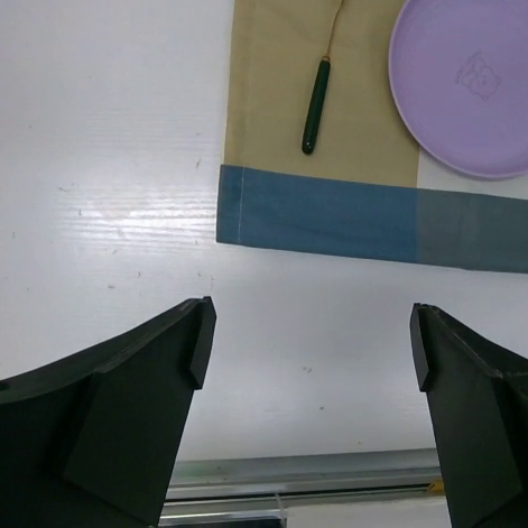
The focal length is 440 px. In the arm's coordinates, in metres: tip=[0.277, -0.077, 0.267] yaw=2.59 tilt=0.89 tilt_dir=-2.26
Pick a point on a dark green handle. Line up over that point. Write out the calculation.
Dark green handle: pixel (323, 73)
Spot straight below the gripper: (276, 280)
Offset right in the image: about 0.040 m
Offset up in the image: about 0.185 m
Image right, in the arm's axes = (cos(yaw), sin(yaw)) = (cos(2.59), sin(2.59)) = (-0.852, 0.524)
Image up, in the arm's axes = (-sin(yaw), cos(yaw)) = (-0.524, -0.852)
Move = offset right * image right + offset up * image up = 0.040 * (-0.852, 0.524) + 0.185 * (-0.524, -0.852) = (-0.131, -0.137) m
New position = tip + move = (0.277, -0.077) + (-0.131, -0.137) = (0.146, -0.214) m
Length of the move = sqrt((-0.131)^2 + (-0.137)^2) = 0.190 m
Lined up before the move (within 0.02 m)? 0.190 >= 0.02, so no
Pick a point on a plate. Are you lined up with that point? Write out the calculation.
Plate: pixel (492, 65)
Spot straight below the gripper: (276, 280)
Offset right in the image: about 0.204 m
Offset up in the image: about 0.207 m
Image right, in the arm's axes = (cos(yaw), sin(yaw)) = (cos(2.59), sin(2.59)) = (-0.852, 0.524)
Image up, in the arm's axes = (-sin(yaw), cos(yaw)) = (-0.524, -0.852)
Move = offset right * image right + offset up * image up = 0.204 * (-0.852, 0.524) + 0.207 * (-0.524, -0.852) = (-0.282, -0.069) m
New position = tip + move = (0.277, -0.077) + (-0.282, -0.069) = (-0.005, -0.146) m
Length of the move = sqrt((-0.282)^2 + (-0.069)^2) = 0.290 m
Lined up (within 0.02 m)? 0.290 >= 0.02, so no
